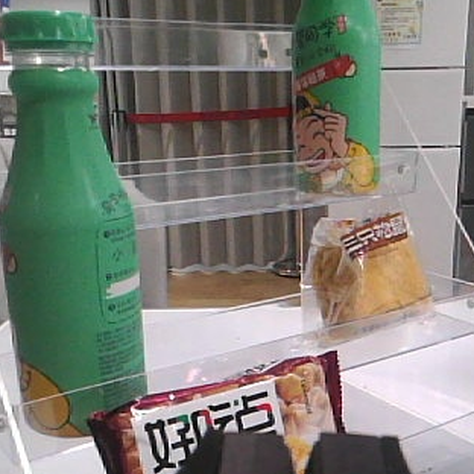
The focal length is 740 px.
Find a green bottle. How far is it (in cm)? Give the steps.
Pixel: (66, 221)
Opposite edges: (0, 228), (132, 215)
Size in the image = √((132 - 0)² + (228 - 215)²) = 133 px
True size ≈ 6.1 cm
Depth = focal length × true size / size in the image = 740 × 6.1 / 133 = 33.9 cm
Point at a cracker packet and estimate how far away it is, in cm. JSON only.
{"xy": [146, 438], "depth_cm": 35.0}
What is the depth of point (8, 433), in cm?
35.1
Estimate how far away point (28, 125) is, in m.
0.349
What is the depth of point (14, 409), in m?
0.373
